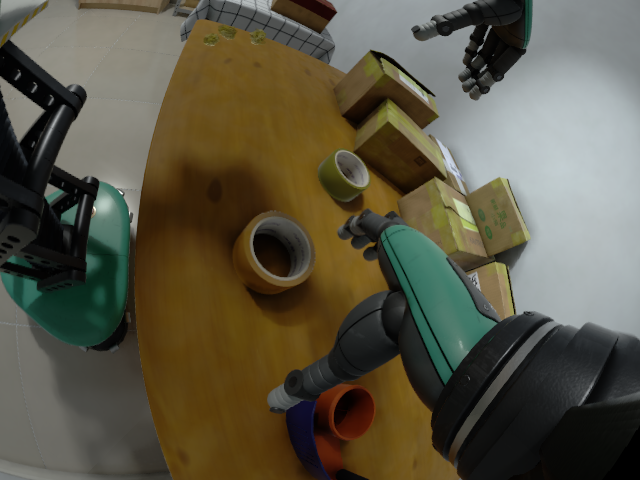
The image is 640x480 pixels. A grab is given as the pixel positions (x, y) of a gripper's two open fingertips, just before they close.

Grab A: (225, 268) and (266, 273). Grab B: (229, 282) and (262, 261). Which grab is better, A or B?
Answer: B

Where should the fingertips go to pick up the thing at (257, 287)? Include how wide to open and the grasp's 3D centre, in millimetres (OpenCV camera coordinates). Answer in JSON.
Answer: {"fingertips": [[244, 219], [259, 240]], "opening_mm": 35, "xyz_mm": [-89, -13, 320]}

